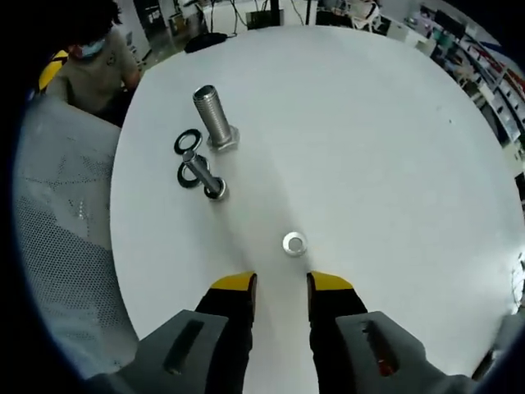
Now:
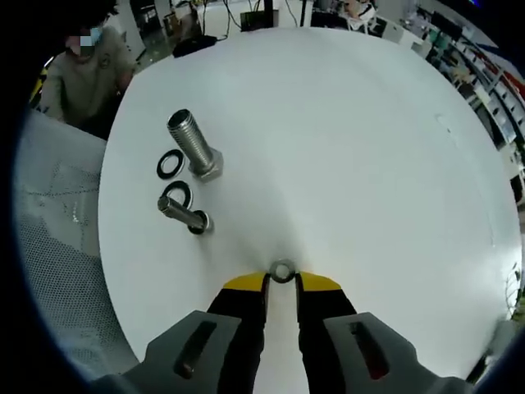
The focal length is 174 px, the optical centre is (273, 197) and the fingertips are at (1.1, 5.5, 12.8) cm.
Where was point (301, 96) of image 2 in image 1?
[309, 86]
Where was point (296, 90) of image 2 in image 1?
[304, 81]
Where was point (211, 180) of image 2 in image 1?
[227, 152]
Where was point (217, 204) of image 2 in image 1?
[232, 174]
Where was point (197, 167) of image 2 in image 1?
[215, 141]
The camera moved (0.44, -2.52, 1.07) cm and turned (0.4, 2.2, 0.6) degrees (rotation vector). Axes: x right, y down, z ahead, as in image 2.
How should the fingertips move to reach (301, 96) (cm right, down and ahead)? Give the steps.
Match in image 1: (309, 86)
Lens distortion: too large to triangulate
Depth by eye ≈ 18.7 cm
Right of the camera ≈ 3.4 cm
Down from the camera ≈ -12.5 cm
Offset = (right, down, depth) - fingertips = (3.4, -12.5, 18.7) - (1.1, 5.5, 12.8) = (2.3, -18.0, 5.9) cm
Would the fingertips close on that exact spot? no
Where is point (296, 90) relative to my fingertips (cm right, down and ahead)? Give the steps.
Match in image 1: (304, 81)
Lens distortion: too large to triangulate
Depth by eye ≈ 19.1 cm
Right of the camera ≈ 2.9 cm
Down from the camera ≈ -13.6 cm
Offset = (right, down, depth) - fingertips = (2.9, -13.6, 19.1) - (1.1, 5.5, 12.8) = (1.8, -19.1, 6.3) cm
Would the fingertips close on that exact spot? no
